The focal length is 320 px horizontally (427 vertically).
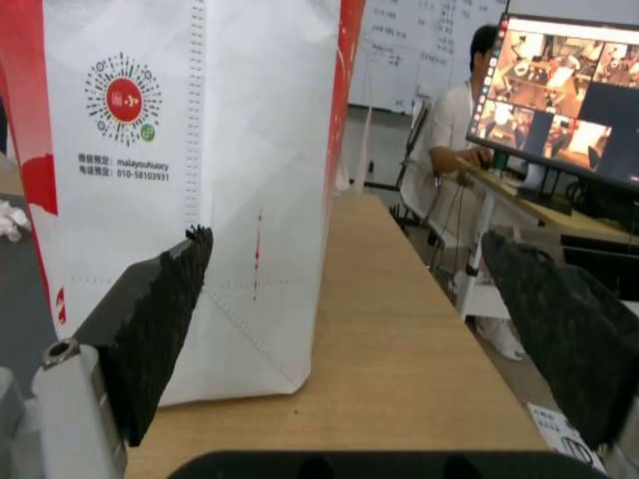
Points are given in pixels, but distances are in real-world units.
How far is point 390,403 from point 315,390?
0.081 metres

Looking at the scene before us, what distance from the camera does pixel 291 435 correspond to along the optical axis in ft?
0.972

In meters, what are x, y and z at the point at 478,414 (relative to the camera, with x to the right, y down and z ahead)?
(0.173, 0.144, 0.354)

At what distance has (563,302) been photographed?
0.088 meters

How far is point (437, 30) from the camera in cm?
265.5

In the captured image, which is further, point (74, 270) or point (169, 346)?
point (74, 270)

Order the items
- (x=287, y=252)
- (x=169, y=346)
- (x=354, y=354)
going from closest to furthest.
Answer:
(x=169, y=346)
(x=287, y=252)
(x=354, y=354)

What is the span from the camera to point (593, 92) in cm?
104.9

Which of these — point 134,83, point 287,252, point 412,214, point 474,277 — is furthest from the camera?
point 412,214

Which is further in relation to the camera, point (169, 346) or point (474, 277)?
point (474, 277)

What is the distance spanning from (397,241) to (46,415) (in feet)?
2.140

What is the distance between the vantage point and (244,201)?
0.254 metres

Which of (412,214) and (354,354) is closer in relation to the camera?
(354,354)

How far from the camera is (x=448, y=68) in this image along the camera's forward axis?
2758mm

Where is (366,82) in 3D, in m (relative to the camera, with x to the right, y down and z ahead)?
(0.376, -0.988, 2.716)

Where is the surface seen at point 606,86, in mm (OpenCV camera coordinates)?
(907, -368, 1028)

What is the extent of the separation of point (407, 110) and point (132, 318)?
297.6 cm

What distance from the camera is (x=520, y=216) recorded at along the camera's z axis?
1229mm

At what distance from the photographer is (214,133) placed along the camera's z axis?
0.783 ft

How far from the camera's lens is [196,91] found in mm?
230

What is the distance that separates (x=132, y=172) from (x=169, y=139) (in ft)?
0.106

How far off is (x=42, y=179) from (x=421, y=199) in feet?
7.059

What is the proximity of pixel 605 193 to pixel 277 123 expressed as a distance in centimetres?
135.8
